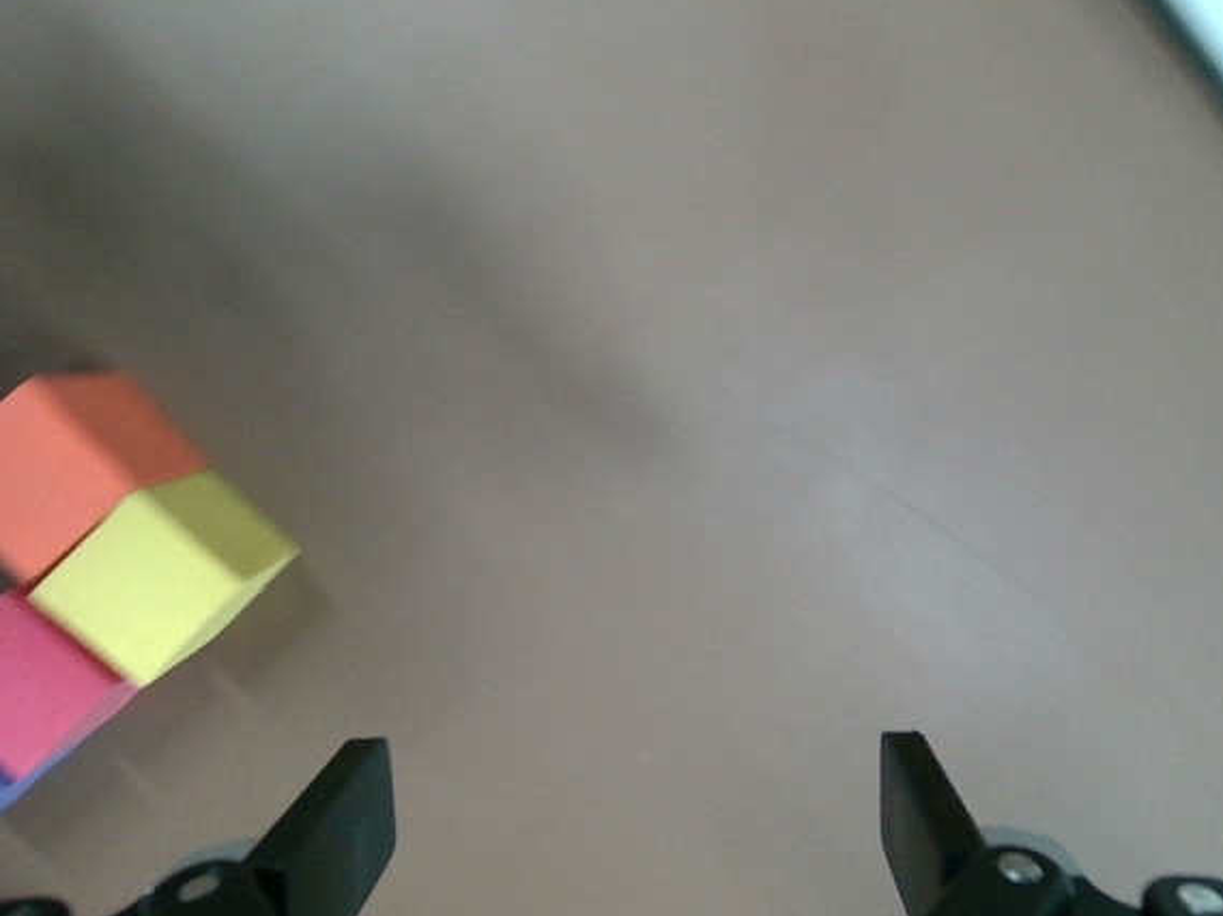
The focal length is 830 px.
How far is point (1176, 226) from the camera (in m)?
0.400
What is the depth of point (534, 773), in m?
0.425
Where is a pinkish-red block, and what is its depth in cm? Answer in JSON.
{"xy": [59, 695], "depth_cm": 34.7}
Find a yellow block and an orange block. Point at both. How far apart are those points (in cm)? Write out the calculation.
Yellow block: pixel (168, 568), depth ≈ 34.5 cm
Orange block: pixel (89, 439), depth ≈ 34.0 cm
Gap across the image ≈ 6.2 cm
Depth gap = 34.5 - 34.0 = 0.5 cm
Straight-line distance = sqrt(gap across the image^2 + depth gap^2) = sqrt(6.2^2 + 0.5^2) = 6.2 cm
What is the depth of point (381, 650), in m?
0.413
